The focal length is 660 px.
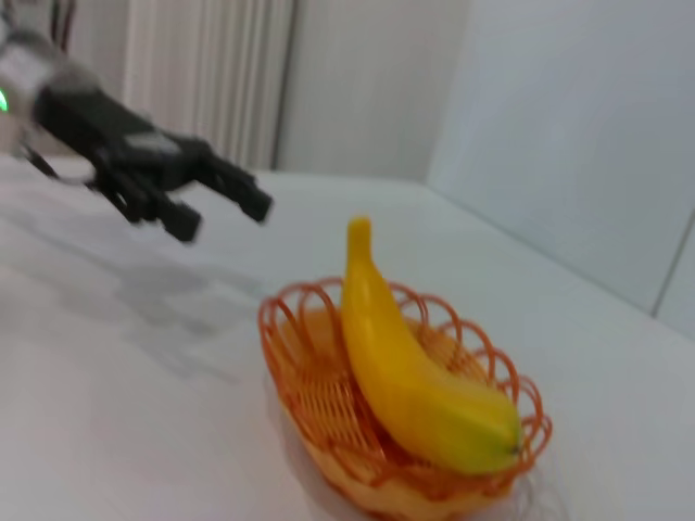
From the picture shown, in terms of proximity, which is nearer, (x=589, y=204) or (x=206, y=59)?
(x=589, y=204)

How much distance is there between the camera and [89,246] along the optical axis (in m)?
0.497

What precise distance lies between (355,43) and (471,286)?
1171mm

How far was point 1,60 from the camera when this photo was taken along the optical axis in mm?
387

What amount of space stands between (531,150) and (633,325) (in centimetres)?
25.0

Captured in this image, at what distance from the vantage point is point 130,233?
1.765ft

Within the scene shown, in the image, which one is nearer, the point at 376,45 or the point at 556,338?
the point at 556,338

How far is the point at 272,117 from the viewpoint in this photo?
6.748 ft

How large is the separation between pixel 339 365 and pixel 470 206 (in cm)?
47.5

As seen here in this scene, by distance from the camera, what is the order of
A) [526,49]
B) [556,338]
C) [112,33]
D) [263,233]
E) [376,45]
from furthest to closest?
1. [112,33]
2. [376,45]
3. [526,49]
4. [263,233]
5. [556,338]

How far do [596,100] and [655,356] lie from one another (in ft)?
0.881

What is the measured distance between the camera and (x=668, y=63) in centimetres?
56.7

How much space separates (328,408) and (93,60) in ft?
6.435

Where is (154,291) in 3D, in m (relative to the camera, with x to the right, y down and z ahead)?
(-0.135, 0.020, 0.446)

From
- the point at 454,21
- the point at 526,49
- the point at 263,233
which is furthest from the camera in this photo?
the point at 454,21

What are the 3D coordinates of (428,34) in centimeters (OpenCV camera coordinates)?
(14.5, -44.9, 130.3)

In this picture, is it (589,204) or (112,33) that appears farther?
(112,33)

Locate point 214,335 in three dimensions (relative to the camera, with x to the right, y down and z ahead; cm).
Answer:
(-8.6, 4.5, 40.2)

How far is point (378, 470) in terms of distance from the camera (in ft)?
0.833

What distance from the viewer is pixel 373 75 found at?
4.951ft

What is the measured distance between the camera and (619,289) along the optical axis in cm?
60.5

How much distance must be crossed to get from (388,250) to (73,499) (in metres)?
0.392

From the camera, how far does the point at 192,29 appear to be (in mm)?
1819
